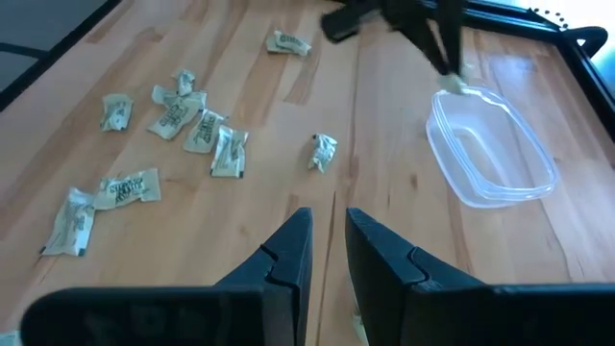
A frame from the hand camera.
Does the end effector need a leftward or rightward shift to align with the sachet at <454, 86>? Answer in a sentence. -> The sachet at <454, 86> lies to the gripper's right.
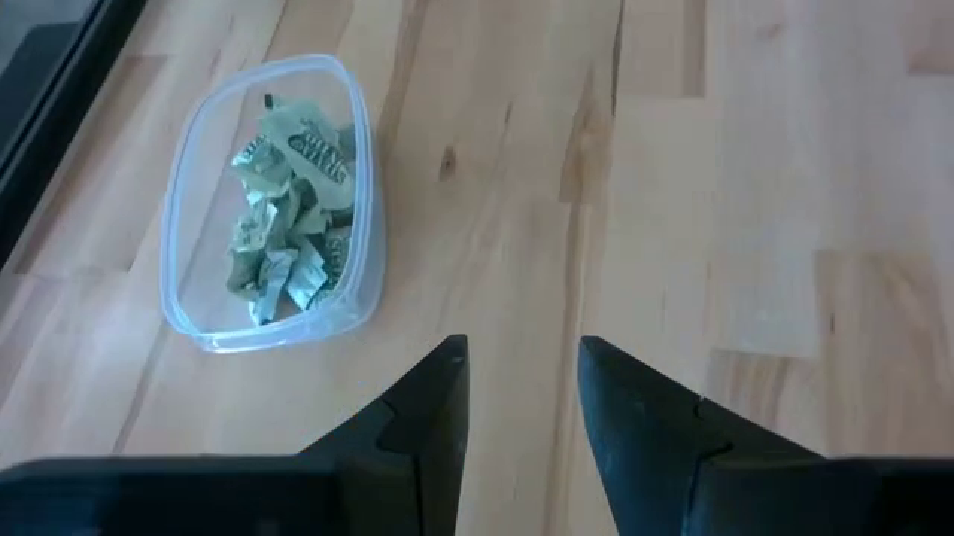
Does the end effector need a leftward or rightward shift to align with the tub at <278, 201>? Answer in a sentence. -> The tub at <278, 201> lies to the gripper's left.
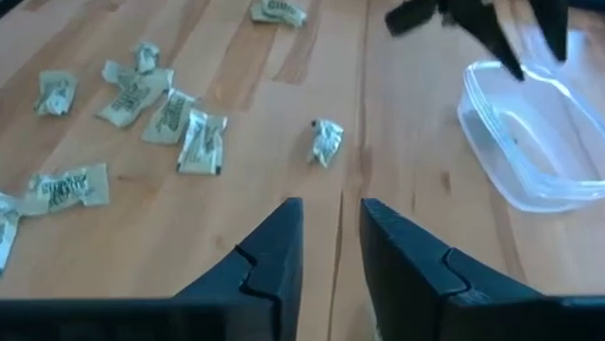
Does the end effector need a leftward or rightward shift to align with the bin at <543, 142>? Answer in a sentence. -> The bin at <543, 142> lies to the gripper's right.
